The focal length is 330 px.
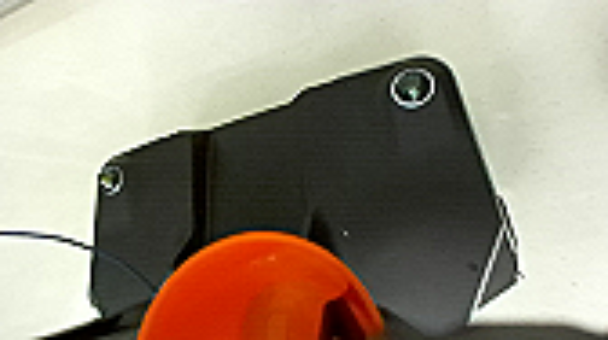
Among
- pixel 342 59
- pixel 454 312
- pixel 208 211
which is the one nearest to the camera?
pixel 454 312

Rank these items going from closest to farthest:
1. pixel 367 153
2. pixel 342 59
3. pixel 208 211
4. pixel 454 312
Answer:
1. pixel 454 312
2. pixel 367 153
3. pixel 208 211
4. pixel 342 59

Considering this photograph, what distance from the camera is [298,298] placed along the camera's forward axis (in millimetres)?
133

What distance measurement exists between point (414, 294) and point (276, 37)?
71.8cm

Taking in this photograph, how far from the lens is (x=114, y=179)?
0.599m

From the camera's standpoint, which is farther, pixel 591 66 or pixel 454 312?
pixel 591 66

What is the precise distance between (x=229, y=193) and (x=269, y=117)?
0.147 metres

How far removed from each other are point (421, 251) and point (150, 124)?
2.854ft

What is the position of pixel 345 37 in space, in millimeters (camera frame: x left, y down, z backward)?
(-103, -321, -795)

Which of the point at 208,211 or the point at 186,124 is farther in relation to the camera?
the point at 186,124

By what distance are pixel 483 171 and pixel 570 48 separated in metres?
0.447

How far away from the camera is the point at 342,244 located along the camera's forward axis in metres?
0.422

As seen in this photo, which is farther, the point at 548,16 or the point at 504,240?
the point at 548,16

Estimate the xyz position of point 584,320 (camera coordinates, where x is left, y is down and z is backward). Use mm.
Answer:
(-486, 261, -564)

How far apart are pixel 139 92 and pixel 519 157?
1.020m

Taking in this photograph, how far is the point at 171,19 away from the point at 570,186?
3.583 ft

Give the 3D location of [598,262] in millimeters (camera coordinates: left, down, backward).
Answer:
(-514, 161, -567)

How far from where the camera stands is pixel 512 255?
38.0 cm

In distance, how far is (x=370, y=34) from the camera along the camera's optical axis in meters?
0.773

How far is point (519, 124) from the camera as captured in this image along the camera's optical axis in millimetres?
636

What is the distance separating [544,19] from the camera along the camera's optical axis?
0.645 meters

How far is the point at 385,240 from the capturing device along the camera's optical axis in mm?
406

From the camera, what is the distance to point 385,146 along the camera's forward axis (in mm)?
433
